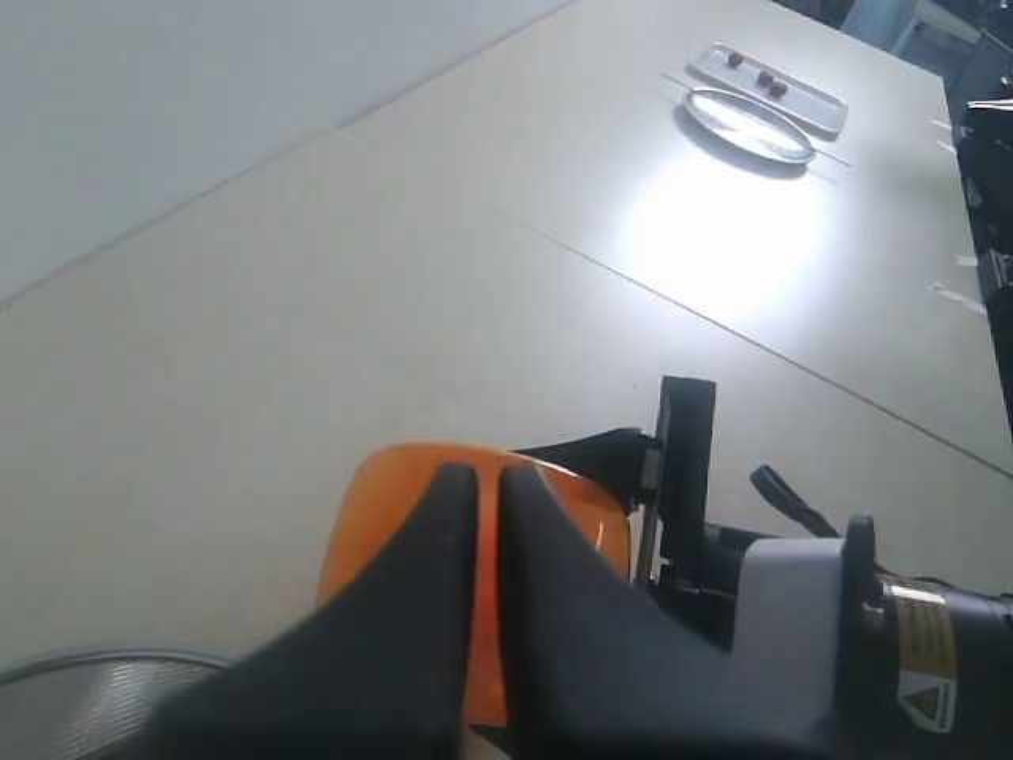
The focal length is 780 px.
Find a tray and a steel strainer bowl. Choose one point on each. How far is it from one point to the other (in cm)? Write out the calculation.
Tray: at (820, 111), depth ≈ 113.7 cm
Steel strainer bowl: at (72, 705), depth ≈ 27.4 cm
Gap in the image plane ≈ 76.5 cm
Depth gap = 113.7 − 27.4 = 86.3 cm
Distance = √(gap in the image plane² + depth gap²) = √(76.5² + 86.3²) = 115.3 cm
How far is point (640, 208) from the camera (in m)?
0.792
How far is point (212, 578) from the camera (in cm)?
39.3
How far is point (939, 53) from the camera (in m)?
2.568
